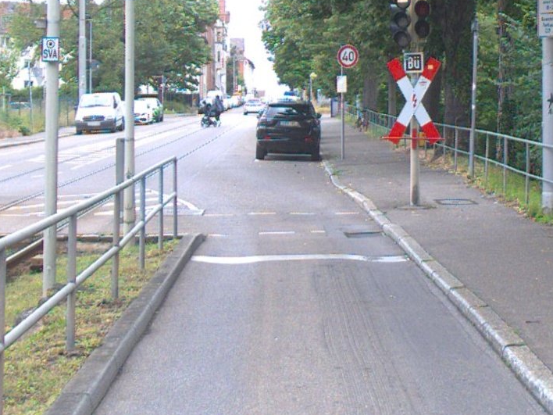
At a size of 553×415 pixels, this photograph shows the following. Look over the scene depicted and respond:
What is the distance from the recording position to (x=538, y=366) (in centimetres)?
728

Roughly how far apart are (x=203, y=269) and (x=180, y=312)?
2.69 meters

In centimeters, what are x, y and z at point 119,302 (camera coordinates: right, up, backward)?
(-118, -68, -966)

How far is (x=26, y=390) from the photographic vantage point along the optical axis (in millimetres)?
6835

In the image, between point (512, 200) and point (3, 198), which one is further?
point (3, 198)

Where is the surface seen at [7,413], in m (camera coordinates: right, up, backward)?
(-1.19, -0.86, -5.71)

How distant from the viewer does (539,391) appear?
7.06 meters

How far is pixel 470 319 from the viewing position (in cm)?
935

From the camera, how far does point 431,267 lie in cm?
1202

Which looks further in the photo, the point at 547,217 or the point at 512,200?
the point at 512,200

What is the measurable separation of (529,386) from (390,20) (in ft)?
97.4

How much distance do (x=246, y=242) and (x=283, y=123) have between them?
19342 millimetres

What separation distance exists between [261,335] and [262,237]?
23.4 ft

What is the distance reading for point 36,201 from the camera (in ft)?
72.7

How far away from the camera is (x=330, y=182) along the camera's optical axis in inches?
1043

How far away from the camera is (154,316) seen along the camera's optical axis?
9326mm

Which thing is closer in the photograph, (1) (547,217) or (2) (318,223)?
(1) (547,217)

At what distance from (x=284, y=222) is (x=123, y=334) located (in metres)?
9.93

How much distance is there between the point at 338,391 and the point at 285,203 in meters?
14.0

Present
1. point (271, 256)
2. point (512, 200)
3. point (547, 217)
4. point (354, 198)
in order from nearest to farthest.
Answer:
point (271, 256) < point (547, 217) < point (512, 200) < point (354, 198)

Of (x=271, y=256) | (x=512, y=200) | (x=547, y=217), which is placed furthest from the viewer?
(x=512, y=200)

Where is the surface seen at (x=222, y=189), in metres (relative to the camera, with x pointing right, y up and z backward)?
(-1.05, 0.34, -24.57)

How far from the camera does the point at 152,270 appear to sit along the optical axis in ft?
38.4
